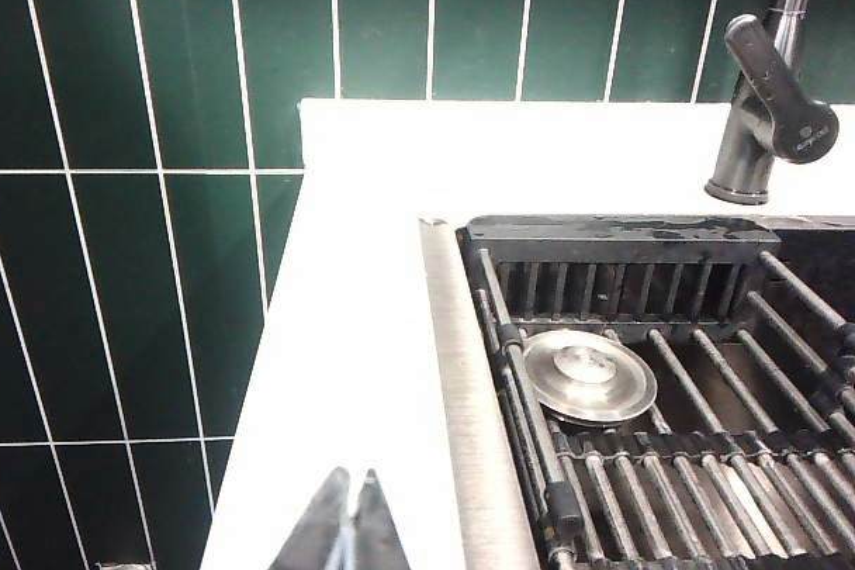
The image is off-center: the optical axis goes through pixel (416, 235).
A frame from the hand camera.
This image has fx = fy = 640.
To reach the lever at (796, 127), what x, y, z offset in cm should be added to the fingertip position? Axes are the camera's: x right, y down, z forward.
25.7, -10.9, 32.5
